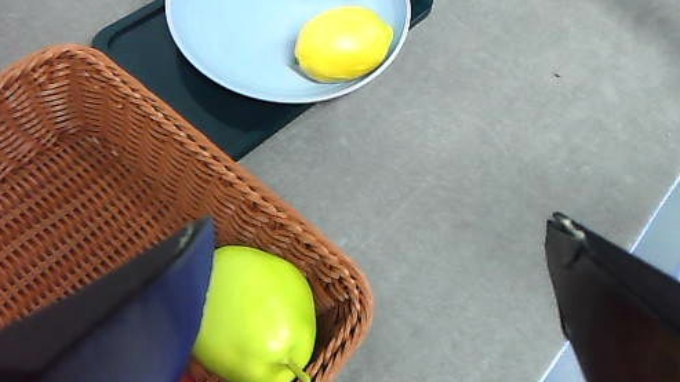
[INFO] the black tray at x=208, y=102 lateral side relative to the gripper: Left.
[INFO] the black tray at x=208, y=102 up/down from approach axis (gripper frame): Down by 9.7 centimetres.
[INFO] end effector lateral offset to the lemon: Left by 3.0 centimetres.
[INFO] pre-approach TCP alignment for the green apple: Left by 6.7 centimetres / down by 14.8 centimetres.
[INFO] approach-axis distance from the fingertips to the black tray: 35.2 centimetres.
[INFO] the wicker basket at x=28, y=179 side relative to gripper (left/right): Left.
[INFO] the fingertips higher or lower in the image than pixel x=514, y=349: Higher.
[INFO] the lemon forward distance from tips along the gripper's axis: 35.8 centimetres.
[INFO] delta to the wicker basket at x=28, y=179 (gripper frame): Left by 24.7 centimetres / down by 12.7 centimetres / forward by 27.8 centimetres.
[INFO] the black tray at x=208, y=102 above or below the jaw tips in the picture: Above.
